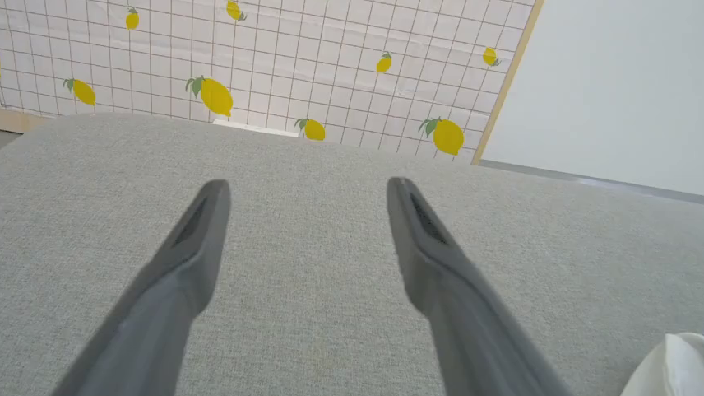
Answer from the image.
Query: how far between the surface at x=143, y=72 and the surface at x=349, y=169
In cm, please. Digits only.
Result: 75.2
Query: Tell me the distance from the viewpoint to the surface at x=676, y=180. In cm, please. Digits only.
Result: 140.1
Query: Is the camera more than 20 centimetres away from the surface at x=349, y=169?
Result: Yes
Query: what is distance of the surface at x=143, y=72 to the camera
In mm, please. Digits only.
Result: 917
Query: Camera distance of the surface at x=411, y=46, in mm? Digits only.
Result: 933
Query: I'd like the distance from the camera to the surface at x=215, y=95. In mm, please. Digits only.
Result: 964
